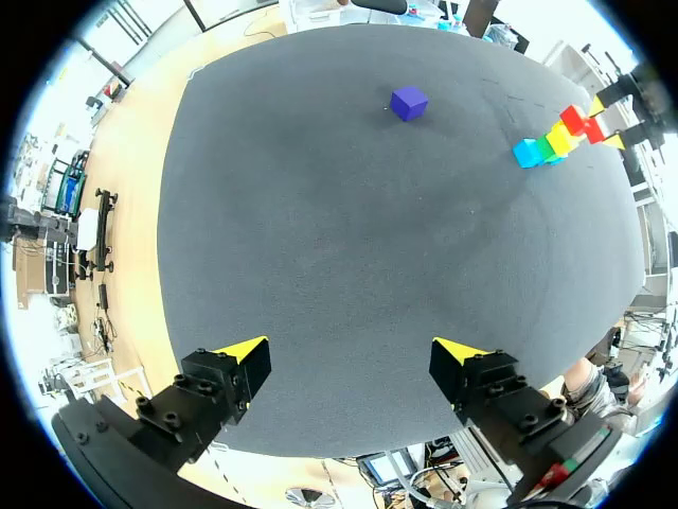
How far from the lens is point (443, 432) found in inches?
7.80

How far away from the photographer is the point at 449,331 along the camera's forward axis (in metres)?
0.207

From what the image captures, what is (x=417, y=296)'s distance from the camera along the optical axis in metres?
0.211

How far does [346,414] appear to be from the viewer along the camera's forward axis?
20.6 cm

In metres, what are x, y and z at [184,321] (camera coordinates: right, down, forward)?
(-0.208, 0.079, 0.219)

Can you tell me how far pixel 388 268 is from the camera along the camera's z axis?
0.703 ft

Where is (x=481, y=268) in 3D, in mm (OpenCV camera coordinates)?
(143, 10, 211)

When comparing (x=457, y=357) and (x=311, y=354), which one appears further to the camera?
(x=311, y=354)

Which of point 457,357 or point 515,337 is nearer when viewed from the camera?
point 457,357

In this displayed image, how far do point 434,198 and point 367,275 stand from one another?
108mm

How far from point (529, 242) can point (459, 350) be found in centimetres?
22.3

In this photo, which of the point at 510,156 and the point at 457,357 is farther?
the point at 510,156

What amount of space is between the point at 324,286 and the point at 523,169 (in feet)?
0.994

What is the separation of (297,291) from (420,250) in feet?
0.422

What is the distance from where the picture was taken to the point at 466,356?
0.256 ft

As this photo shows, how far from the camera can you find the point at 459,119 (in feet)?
0.735

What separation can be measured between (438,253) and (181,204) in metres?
0.320

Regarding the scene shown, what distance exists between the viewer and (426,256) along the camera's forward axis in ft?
0.702

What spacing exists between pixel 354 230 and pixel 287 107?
18.8 centimetres

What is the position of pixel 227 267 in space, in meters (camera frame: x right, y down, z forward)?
(-0.135, 0.009, 0.221)

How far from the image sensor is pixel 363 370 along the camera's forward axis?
20.9 centimetres
